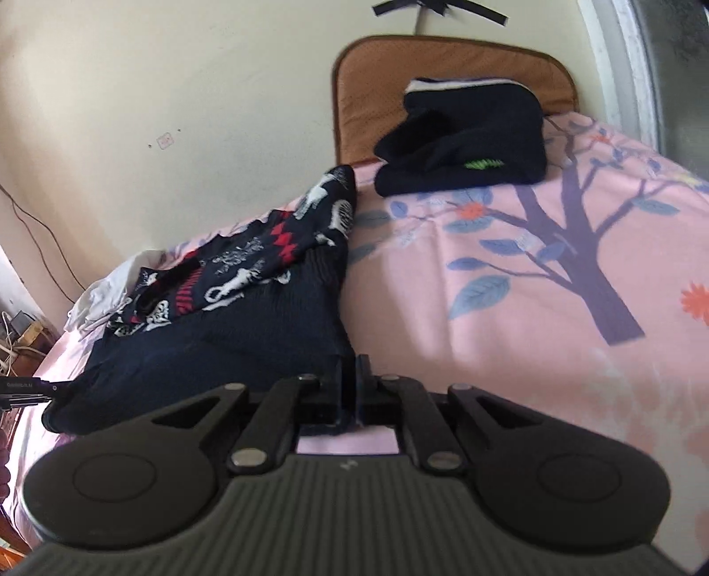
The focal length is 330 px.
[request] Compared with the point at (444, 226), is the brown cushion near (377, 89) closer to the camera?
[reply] no
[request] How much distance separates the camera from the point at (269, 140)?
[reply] approx. 45.3 cm
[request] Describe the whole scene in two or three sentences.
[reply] A dark garment with a red and white pattern is spread over a pink surface printed with a tree, leaves and flowers. Behind it are a folded dark item, a brown padded piece against a pale wall, and a white cloth off to the left. A black gripper fills the bottom of the view.
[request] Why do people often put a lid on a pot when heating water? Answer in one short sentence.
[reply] A lid traps heat so the water boils faster.
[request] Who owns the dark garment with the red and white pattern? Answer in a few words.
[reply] Can't tell from the photo.
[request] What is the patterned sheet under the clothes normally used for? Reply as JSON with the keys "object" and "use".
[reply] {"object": "patterned sheet", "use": "covering a bed"}
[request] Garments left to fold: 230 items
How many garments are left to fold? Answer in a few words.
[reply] 230 items
